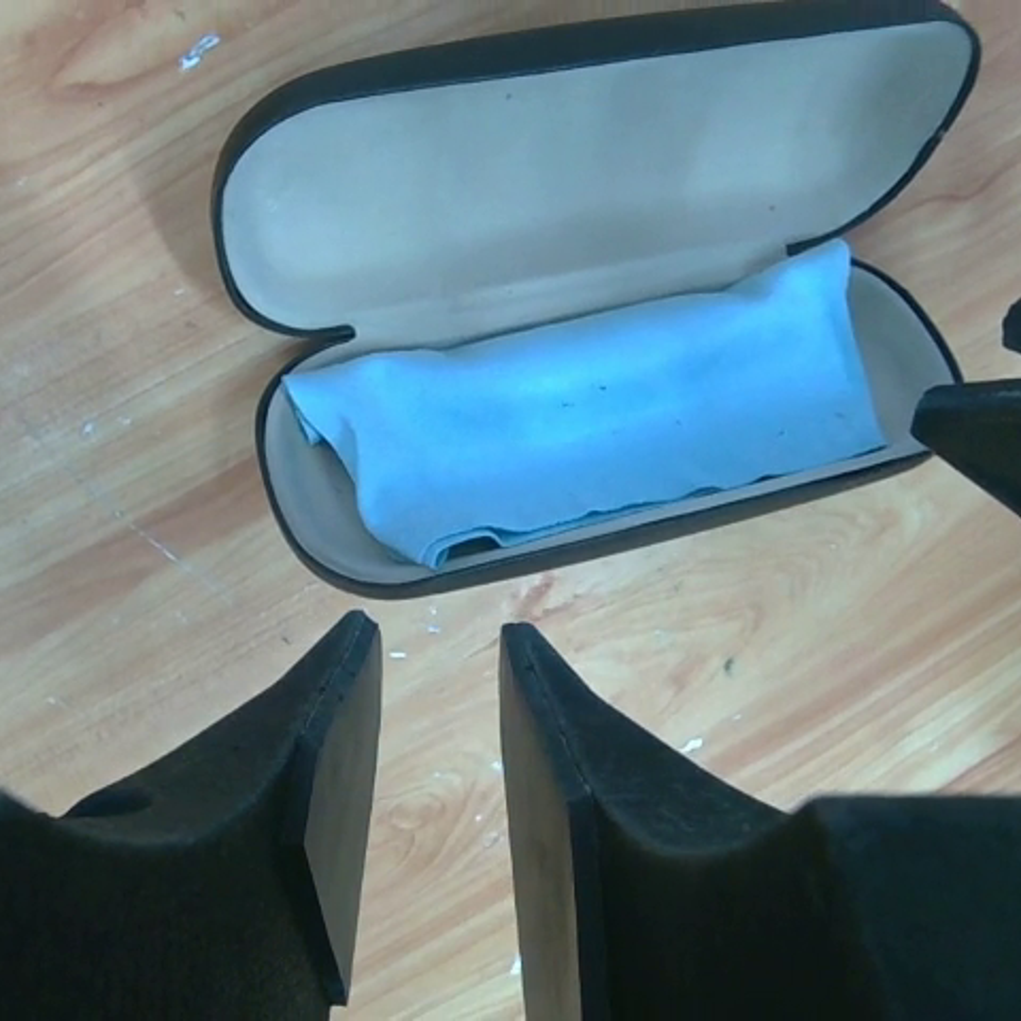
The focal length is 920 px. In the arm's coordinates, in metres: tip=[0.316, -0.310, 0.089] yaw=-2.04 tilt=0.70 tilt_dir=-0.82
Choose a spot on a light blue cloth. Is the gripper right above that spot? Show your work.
Light blue cloth: at (524, 434)
Going straight down, the gripper lands at: (393, 584)
Error right in the picture ≈ 0.034 m
Error up in the picture ≈ 0.025 m
Picture right, in the arm's axes = (cos(yaw), sin(yaw)) = (cos(-2.04), sin(-2.04)) = (-0.452, -0.892)
Picture up, in the arm's axes = (-sin(yaw), cos(yaw)) = (0.892, -0.452)
Move = error right × picture right + error up × picture up = 0.034 × (-0.452, -0.892) + 0.025 × (0.892, -0.452) = (0.007, -0.042) m
New position = tip + move = (0.316, -0.310) + (0.007, -0.042) = (0.323, -0.352) m
Length of the move = √(0.007² + (-0.042)²) = 0.043 m
Lined up (within 0.02 m)? 0.043 ≥ 0.02, so no
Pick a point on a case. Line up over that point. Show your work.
Case: at (492, 186)
Going straight down, the gripper lands at: (393, 584)
Error right in the picture ≈ 0.025 m
Error up in the picture ≈ 0.077 m
Picture right, in the arm's axes = (cos(yaw), sin(yaw)) = (cos(-2.04), sin(-2.04)) = (-0.452, -0.892)
Picture up, in the arm's axes = (-sin(yaw), cos(yaw)) = (0.892, -0.452)
Move = error right × picture right + error up × picture up = 0.025 × (-0.452, -0.892) + 0.077 × (0.892, -0.452) = (0.057, -0.057) m
New position = tip + move = (0.316, -0.310) + (0.057, -0.057) = (0.373, -0.367) m
Length of the move = √(0.057² + (-0.057)²) = 0.081 m
Already lined up (within 0.02 m)? 0.081 ≥ 0.02, so no
